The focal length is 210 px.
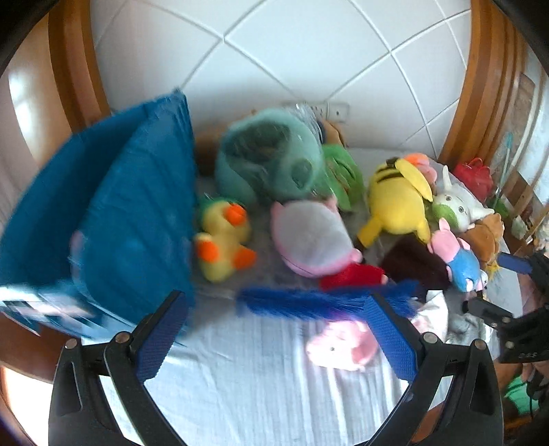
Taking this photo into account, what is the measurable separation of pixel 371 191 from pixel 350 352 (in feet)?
1.37

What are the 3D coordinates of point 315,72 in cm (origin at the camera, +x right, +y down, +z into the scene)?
(14.1, -54.6, 55.9)

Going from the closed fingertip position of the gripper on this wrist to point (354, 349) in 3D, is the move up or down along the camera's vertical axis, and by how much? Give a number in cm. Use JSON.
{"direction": "down", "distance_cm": 14.3}

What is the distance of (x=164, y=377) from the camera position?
29.4 centimetres

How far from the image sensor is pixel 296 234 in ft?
1.24

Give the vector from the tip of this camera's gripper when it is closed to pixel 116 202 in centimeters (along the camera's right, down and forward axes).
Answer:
(-14.9, -6.3, 2.7)

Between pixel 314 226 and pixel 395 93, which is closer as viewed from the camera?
pixel 314 226

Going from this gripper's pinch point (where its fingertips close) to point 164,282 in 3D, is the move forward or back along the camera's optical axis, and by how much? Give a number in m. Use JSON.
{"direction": "forward", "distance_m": 0.094}

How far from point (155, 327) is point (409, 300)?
13.80 inches

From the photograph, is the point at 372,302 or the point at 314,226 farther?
the point at 314,226

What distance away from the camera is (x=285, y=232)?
0.39 metres

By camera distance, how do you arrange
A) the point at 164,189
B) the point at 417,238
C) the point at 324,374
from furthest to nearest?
the point at 417,238
the point at 324,374
the point at 164,189

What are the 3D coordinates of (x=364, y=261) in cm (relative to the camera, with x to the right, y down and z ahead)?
(18.7, 6.0, 40.5)

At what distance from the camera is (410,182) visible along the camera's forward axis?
1.426ft

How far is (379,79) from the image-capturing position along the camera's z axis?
0.58 meters

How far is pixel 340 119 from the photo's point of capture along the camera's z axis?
2.333ft

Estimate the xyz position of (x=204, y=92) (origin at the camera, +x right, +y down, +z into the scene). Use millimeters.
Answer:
(-233, -466, 562)

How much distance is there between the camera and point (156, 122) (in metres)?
0.28

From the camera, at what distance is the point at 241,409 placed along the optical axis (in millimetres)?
268

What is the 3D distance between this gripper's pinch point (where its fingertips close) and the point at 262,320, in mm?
284

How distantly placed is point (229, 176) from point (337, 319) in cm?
38.4

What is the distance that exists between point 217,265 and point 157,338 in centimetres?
32.5

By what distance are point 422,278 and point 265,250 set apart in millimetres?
380

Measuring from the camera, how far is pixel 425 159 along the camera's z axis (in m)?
0.57

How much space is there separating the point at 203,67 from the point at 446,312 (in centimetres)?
90.6

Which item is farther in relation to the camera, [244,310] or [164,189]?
[244,310]

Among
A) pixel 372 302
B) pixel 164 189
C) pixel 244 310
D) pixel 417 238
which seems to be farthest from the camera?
pixel 417 238
